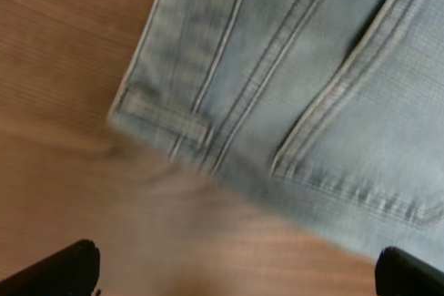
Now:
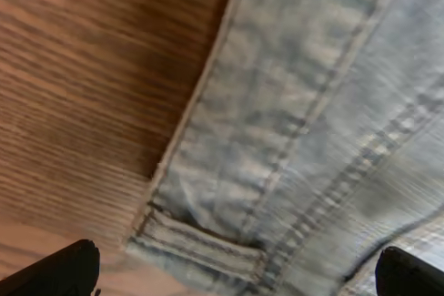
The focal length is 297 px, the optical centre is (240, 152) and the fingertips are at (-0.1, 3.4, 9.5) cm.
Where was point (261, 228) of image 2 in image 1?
[209, 104]
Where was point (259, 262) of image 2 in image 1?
[210, 131]
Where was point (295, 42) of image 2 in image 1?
out of view
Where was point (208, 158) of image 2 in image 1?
[166, 49]
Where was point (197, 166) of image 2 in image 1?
[159, 55]
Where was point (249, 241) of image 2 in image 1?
[202, 115]
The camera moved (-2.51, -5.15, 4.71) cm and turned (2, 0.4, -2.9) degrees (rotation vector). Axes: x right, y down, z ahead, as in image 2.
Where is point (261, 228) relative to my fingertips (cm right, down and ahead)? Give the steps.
Same point in image 1: (209, 104)
Lens distortion: small
Corrected for the turn = (209, 104) rotated by (-2, -0.4, 2.9) degrees = (209, 113)
Parallax in y = 113 - 228 = -115 px
Pixels from centre = 113 - 152 = -39 px
Depth = (focal length × move down - pixels from centre × move ahead) / parallax = (297 × (-5.15) - (-39) × 4.71) / (-115) = (-1529.55 - (-183.69)) / (-115) = -1345.86 / (-115) = 11.7 cm
Right of the camera = (x - centre x) × depth / focal length = (261 - 240) × 11.7 / 297 = 0.8 cm
Down from the camera = (y - centre y) × depth / focal length = (228 - 152) × 11.7 / 297 = 3.0 cm
Offset = (right, down, depth) - fingertips = (0.8, 3.0, 11.7) - (-0.1, 3.4, 9.5) = (0.9, -0.4, 2.2) cm
Would closing now pinch that exact spot? no
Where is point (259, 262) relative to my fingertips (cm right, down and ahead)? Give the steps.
Same point in image 1: (210, 131)
Lens distortion: small
Corrected for the turn = (210, 131) rotated by (-2, -0.4, 2.9) degrees = (209, 140)
Parallax in y = 140 - 262 = -122 px
Pixels from centre = 140 - 152 = -12 px
Depth = (focal length × move down - pixels from centre × move ahead) / parallax = (297 × (-5.15) - (-12) × 4.71) / (-122) = (-1529.55 - (-56.52)) / (-122) = -1473.03 / (-122) = 12.1 cm
Right of the camera = (x - centre x) × depth / focal length = (259 - 240) × 12.1 / 297 = 0.8 cm
Down from the camera = (y - centre y) × depth / focal length = (262 - 152) × 12.1 / 297 = 4.5 cm
Offset = (right, down, depth) - fingertips = (0.8, 4.5, 12.1) - (-0.1, 3.4, 9.5) = (0.9, 1.1, 2.6) cm
Would closing now pinch that exact spot? no
